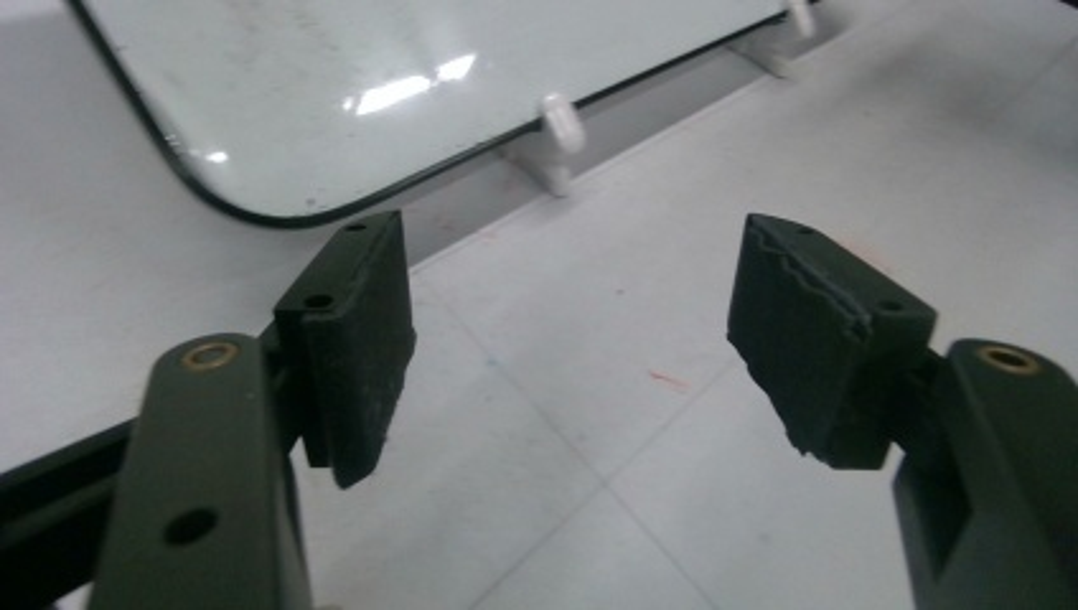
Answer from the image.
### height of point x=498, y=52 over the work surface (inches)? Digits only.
2

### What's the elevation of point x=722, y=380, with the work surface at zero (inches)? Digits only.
0

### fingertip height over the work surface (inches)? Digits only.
3

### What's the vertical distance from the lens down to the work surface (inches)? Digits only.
6

